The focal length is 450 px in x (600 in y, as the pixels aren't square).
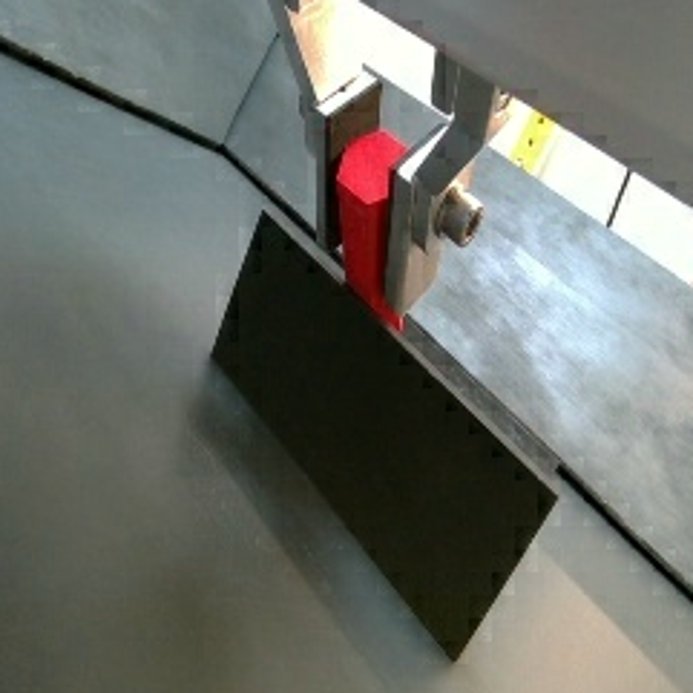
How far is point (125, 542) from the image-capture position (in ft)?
0.33

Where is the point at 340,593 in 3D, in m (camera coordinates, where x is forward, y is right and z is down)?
(0.125, -0.002, 0.051)

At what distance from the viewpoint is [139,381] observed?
0.466 ft

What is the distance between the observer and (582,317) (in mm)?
380

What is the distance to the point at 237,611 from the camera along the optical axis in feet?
0.34

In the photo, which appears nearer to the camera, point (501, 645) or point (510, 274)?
point (501, 645)

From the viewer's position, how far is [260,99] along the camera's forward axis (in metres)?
0.52

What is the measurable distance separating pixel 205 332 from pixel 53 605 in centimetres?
11.4

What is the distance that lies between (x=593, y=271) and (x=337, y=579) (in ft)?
1.20

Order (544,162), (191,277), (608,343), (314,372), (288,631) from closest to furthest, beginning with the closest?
1. (288,631)
2. (314,372)
3. (191,277)
4. (608,343)
5. (544,162)

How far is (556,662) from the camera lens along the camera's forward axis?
6.21 inches

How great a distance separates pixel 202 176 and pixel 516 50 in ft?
1.14

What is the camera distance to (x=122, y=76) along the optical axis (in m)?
0.38

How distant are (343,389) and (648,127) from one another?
104 millimetres

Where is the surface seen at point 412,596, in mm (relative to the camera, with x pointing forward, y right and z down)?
(136, 20, 57)

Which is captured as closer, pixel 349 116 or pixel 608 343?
pixel 349 116

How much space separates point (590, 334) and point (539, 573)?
0.739ft

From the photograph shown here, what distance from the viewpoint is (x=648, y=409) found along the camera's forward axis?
1.119 ft

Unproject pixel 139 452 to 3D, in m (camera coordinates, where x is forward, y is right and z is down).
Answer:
(0.121, -0.056, 0.022)

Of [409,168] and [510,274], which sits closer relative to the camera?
[409,168]

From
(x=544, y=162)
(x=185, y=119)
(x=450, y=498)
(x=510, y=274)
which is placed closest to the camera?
(x=450, y=498)

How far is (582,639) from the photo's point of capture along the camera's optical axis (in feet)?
0.59

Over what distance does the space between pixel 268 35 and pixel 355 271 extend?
0.51m
